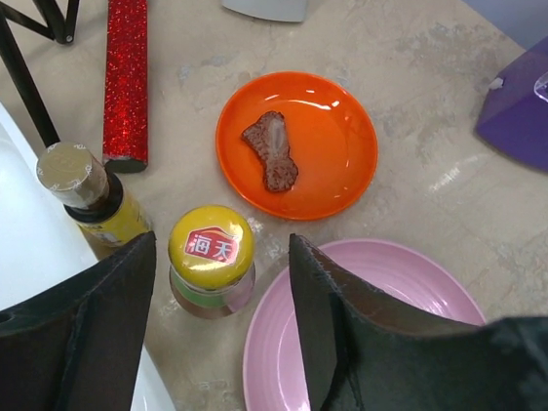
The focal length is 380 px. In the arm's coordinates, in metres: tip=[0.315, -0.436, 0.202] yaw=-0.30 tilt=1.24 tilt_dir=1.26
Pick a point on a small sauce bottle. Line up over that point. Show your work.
Small sauce bottle: at (94, 196)
Going straight down, the gripper lands at: (221, 242)
Offset right in the picture ≈ -0.070 m
Offset up in the picture ≈ 0.037 m
Picture right, in the arm's axes = (cos(yaw), sin(yaw)) = (cos(-0.30), sin(-0.30)) = (0.955, -0.296)
Picture up, in the arm's axes = (-sin(yaw), cos(yaw)) = (0.296, 0.955)
Move = offset right × picture right + offset up × picture up = -0.070 × (0.955, -0.296) + 0.037 × (0.296, 0.955) = (-0.056, 0.056) m
New position = tip + move = (0.315, -0.436) + (-0.056, 0.056) = (0.259, -0.380) m
Distance to move = √((-0.056)² + 0.056²) = 0.079 m
Lined up before the move (within 0.02 m)? 0.079 ≥ 0.02, so no
